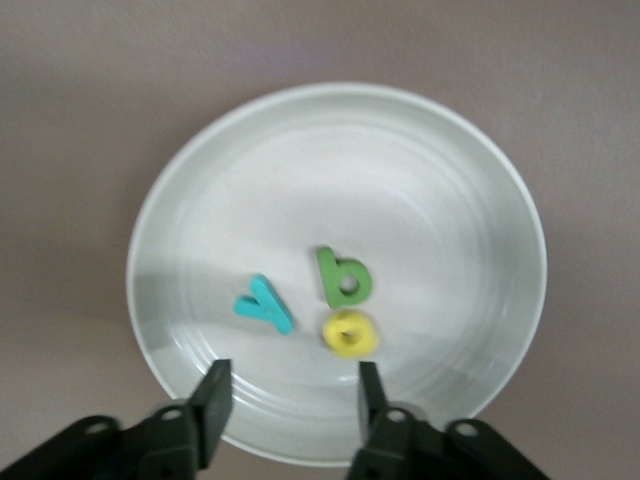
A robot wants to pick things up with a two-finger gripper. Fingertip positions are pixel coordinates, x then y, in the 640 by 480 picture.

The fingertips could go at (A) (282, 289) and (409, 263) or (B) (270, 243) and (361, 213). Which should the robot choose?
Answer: A

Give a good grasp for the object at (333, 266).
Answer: [[301, 287], [389, 263]]

